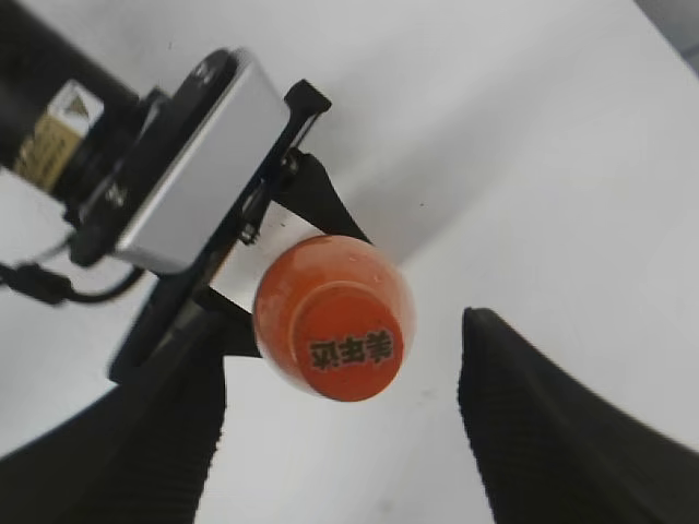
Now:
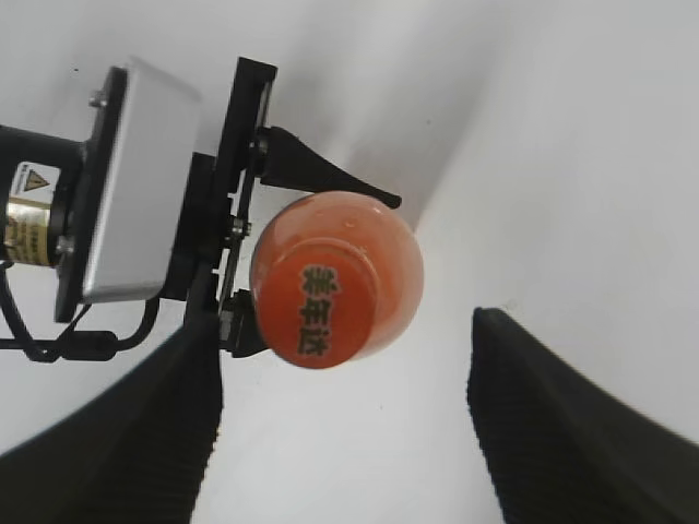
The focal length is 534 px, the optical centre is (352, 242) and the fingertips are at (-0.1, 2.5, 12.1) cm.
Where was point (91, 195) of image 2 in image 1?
[157, 159]
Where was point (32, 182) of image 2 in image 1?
[74, 108]
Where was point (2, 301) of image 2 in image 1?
out of view
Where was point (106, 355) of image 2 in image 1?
[54, 299]
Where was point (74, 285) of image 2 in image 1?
[109, 235]
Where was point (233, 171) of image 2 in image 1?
[258, 178]
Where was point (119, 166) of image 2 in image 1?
[199, 146]
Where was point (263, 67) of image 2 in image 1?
[321, 99]
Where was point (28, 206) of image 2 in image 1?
[59, 129]
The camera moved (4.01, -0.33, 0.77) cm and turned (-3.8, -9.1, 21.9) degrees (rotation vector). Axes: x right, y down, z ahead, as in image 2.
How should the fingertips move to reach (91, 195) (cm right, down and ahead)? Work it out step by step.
Same point in image 1: (157, 159)
Lens distortion: small
With the camera's turn undone = (157, 159) rotated by (3.8, 9.1, -21.9) degrees = (223, 188)
Parallax in x = 223 − 91 = 132 px
Pixels from centre = 223 − 352 = -129 px
Depth = (focal length × move right − pixels from centre × move ahead) / parallax = (534 × 4.01 − (-129) × 0.77) / 132 = (2141.34 − (-99.33)) / 132 = 2240.67 / 132 = 17.0 cm
Right of the camera = (x − centre x) × depth / focal length = (91 − 352) × 17.0 / 534 = -8.3 cm
Down from the camera = (y − centre y) × depth / focal length = (195 − 242) × 17.0 / 534 = -1.5 cm
Offset = (right, down, depth) − fingertips = (-8.3, -1.5, 17.0) − (-0.1, 2.5, 12.1) = (-8.2, -4.0, 4.9) cm
Would closing now pinch that exact spot? no
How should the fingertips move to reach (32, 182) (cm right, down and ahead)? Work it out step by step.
Same point in image 1: (74, 108)
Lens distortion: small
With the camera's turn undone = (74, 108) rotated by (3.8, 9.1, -21.9) degrees = (136, 174)
Parallax in x = 136 − 32 = 104 px
Pixels from centre = 136 − 352 = -216 px
Depth = (focal length × move right − pixels from centre × move ahead) / parallax = (534 × 4.01 − (-216) × 0.77) / 104 = (2141.34 − (-166.32)) / 104 = 2307.66 / 104 = 22.2 cm
Right of the camera ≈ -13.1 cm
Down from the camera ≈ -2.4 cm
Offset = (right, down, depth) − fingertips = (-13.1, -2.4, 22.2) − (-0.1, 2.5, 12.1) = (-13.0, -4.9, 10.1) cm
Would closing now pinch that exact spot? no
